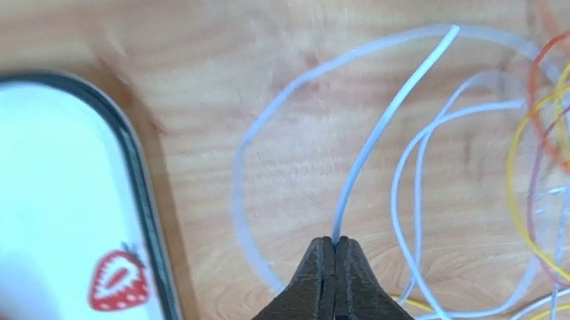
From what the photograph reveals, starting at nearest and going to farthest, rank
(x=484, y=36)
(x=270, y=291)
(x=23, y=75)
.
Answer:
1. (x=484, y=36)
2. (x=23, y=75)
3. (x=270, y=291)

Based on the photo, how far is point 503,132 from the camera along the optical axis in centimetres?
24.9

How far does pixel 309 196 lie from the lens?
27.2 centimetres

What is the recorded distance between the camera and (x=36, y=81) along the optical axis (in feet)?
0.867

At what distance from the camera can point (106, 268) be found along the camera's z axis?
295 mm

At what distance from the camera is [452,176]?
10.13 inches

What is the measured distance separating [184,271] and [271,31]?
12.6 centimetres

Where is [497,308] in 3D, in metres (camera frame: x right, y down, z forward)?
(0.103, 0.072, 0.268)

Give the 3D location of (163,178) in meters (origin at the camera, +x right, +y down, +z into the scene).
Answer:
(-0.057, 0.009, 0.283)

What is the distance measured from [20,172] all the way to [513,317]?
0.816 feet

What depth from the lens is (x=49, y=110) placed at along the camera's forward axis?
275 millimetres

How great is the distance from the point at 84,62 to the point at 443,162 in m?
0.170

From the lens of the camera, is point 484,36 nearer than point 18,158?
Yes

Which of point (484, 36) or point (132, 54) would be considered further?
point (132, 54)

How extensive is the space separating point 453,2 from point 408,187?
83mm

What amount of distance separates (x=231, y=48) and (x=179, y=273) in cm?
11.5

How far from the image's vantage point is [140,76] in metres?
0.273

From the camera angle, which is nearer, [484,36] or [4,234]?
[484,36]

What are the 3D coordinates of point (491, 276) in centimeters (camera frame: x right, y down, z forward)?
(9.8, 5.6, 26.5)

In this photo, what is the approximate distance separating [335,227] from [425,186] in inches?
1.83

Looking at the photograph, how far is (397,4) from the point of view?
0.803ft

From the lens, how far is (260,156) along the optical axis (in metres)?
0.271

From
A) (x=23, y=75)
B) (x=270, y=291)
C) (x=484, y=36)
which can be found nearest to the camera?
(x=484, y=36)
